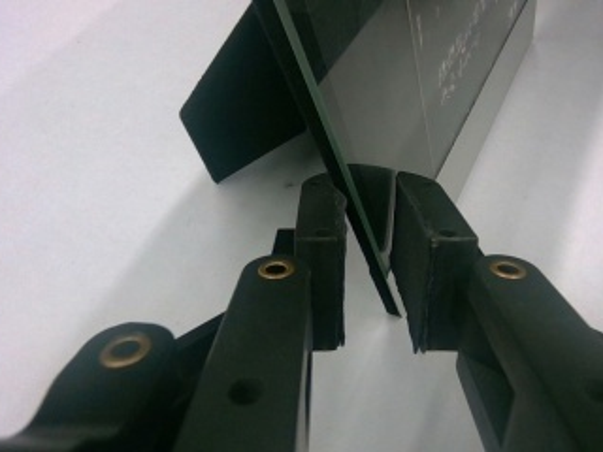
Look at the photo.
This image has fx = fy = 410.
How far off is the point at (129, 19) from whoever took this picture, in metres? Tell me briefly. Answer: The point at (129, 19) sits 0.245 metres from the camera.
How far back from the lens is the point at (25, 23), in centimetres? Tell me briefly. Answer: The point at (25, 23) is at a depth of 25.5 centimetres.
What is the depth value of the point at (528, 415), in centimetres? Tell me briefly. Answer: From the lens, the point at (528, 415) is about 5.3 centimetres away.
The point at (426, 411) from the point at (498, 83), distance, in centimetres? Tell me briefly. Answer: A string stretched from the point at (426, 411) to the point at (498, 83) would measure 13.1 centimetres.
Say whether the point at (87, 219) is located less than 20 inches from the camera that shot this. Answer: Yep.
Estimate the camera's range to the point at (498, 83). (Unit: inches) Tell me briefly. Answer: The distance from the camera to the point at (498, 83) is 6.4 inches.
